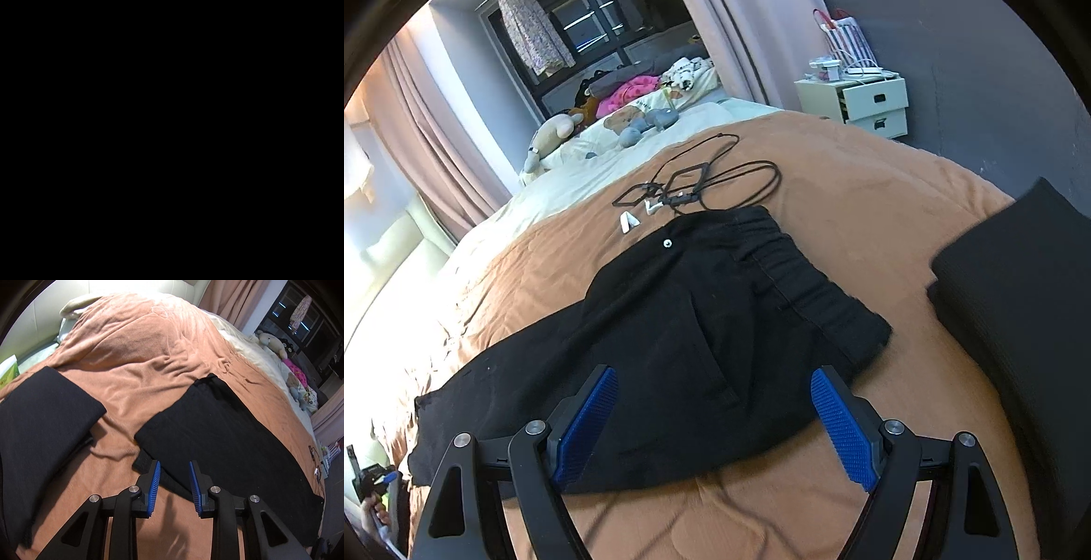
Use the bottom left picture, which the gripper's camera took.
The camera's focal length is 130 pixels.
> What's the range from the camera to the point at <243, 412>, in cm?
Looking through the camera, the point at <243, 412> is about 30.6 centimeters away.
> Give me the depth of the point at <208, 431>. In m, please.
The point at <208, 431> lies at roughly 0.245 meters from the camera.
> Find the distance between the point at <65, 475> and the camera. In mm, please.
The point at <65, 475> lies at roughly 131 millimeters from the camera.
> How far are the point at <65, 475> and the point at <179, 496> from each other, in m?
The point at <65, 475> and the point at <179, 496> are 0.166 meters apart.
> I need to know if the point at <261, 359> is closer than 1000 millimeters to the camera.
yes
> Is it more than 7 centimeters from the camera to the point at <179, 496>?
yes
